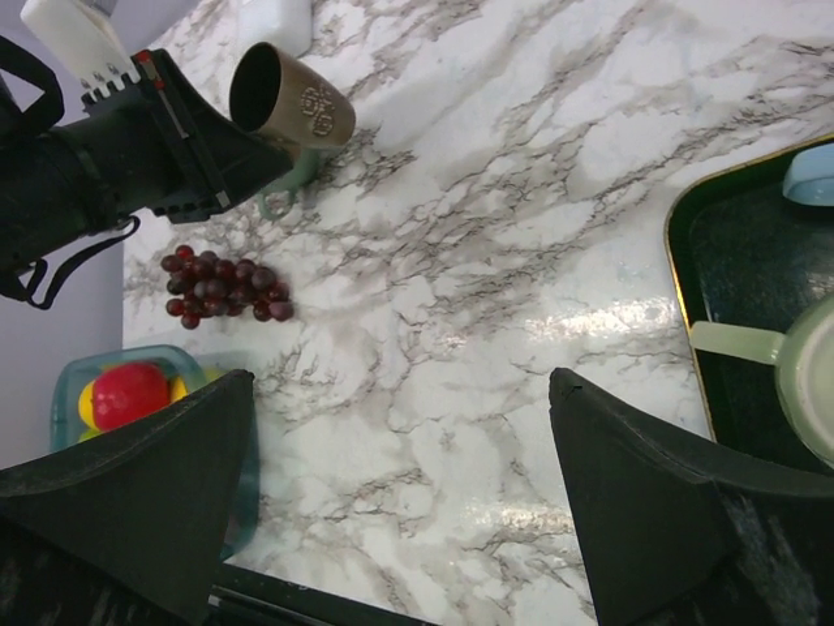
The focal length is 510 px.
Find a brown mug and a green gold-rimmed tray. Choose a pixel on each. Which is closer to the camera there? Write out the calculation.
Brown mug: at (282, 101), depth ≈ 35.7 cm
Green gold-rimmed tray: at (751, 253), depth ≈ 28.1 cm
Compare the depths: 28.1 < 35.7
Closer to the camera: green gold-rimmed tray
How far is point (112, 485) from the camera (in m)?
0.08
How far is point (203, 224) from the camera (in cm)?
63.1
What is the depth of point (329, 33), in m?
0.51
